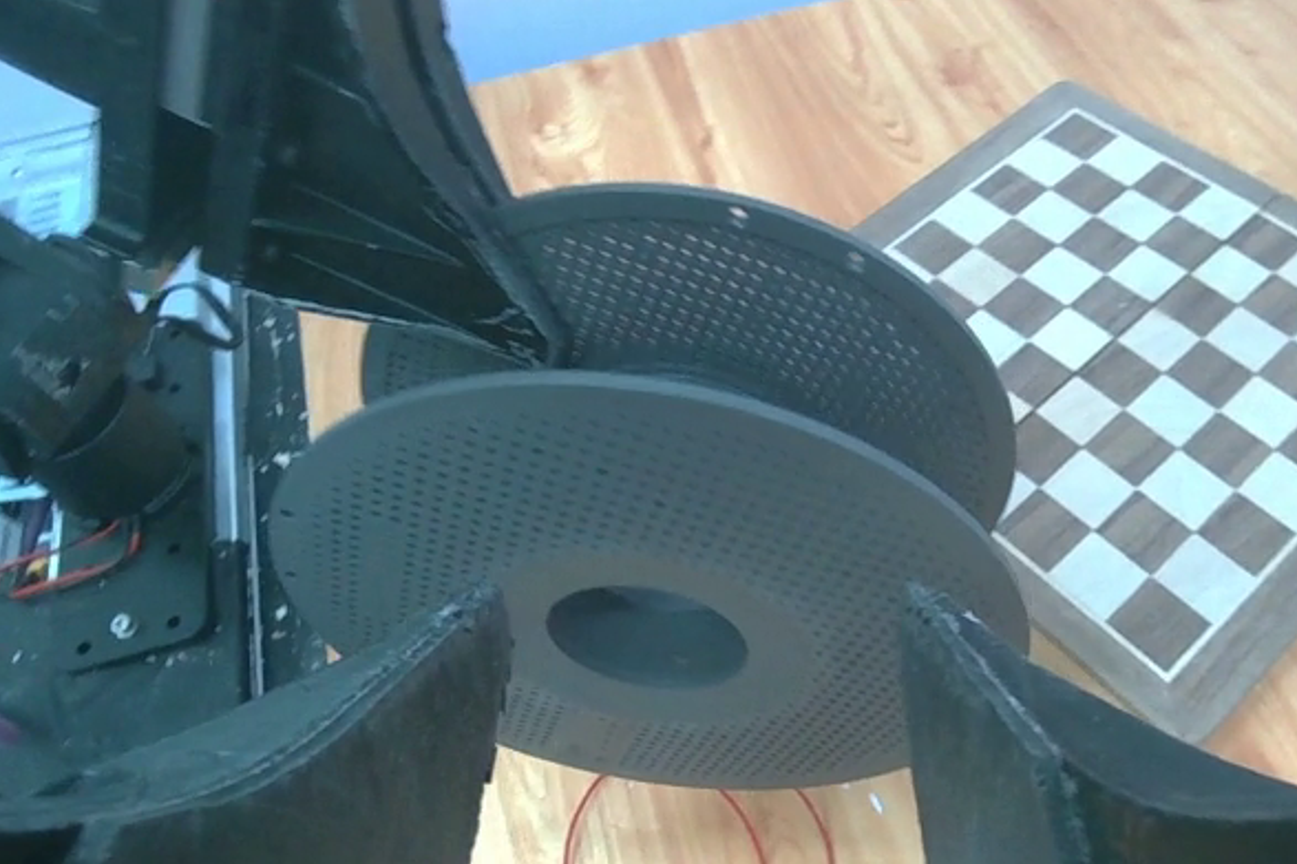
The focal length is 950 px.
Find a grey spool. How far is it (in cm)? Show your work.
Pixel: (712, 290)
Endpoints: (500, 219), (1010, 415)
Apparent size = √((1010 - 500)² + (415 - 219)²) = 546 px
Physical size ≈ 14.0 cm
Depth = focal length × physical size / apparent size = 950 × 14.0 / 546 = 24.4 cm
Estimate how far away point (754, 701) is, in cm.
26.8
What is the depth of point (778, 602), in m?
0.226
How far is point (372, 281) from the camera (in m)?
0.235
